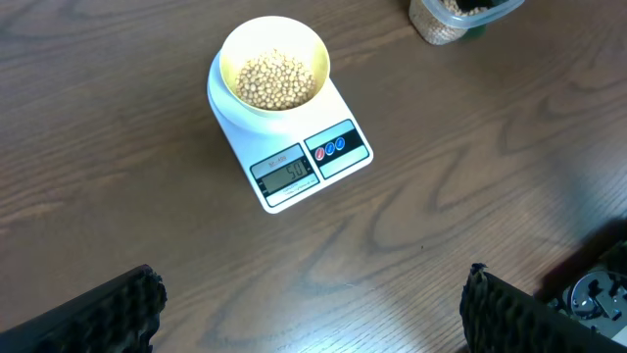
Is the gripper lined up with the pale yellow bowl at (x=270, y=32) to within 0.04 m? nope
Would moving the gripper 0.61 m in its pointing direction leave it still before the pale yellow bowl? nope
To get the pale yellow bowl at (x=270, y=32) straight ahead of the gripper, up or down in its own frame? up
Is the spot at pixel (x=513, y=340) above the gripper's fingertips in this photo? nope
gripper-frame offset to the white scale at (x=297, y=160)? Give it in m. 0.023 left, 0.078 down, 0.281 forward
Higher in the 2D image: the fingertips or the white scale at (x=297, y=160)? the white scale at (x=297, y=160)
